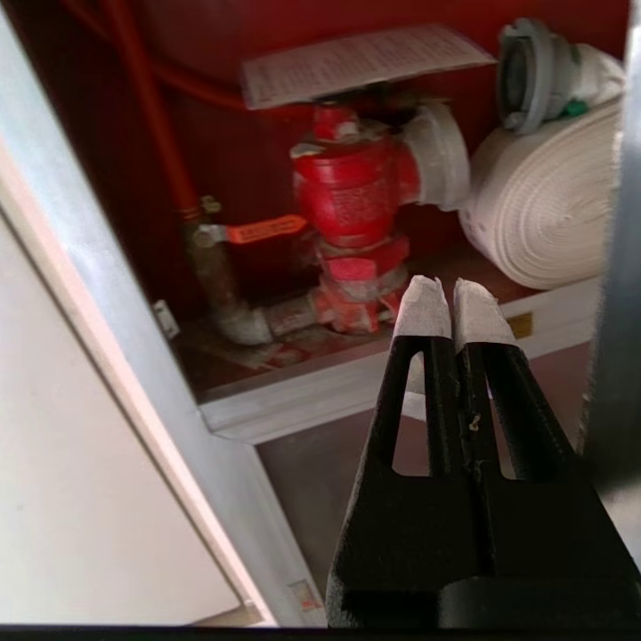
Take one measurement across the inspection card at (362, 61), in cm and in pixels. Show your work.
True span ≈ 19.6 cm
Endpoints: (241, 86), (468, 40)
Span in the image = √((468 - 241)² + (86 - 40)²) = 232 px
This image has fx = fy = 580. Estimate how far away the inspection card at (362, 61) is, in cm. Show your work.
Distance from the camera = focal length × true span / span in the image = 580 × 19.6 / 232 = 49.0 cm
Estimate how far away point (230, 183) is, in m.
0.61
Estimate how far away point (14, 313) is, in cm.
68.6
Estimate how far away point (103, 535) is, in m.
0.95
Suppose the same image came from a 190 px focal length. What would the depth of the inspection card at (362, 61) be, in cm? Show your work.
Distance from the camera = focal length × true span / span in the image = 190 × 19.6 / 232 = 16.1 cm
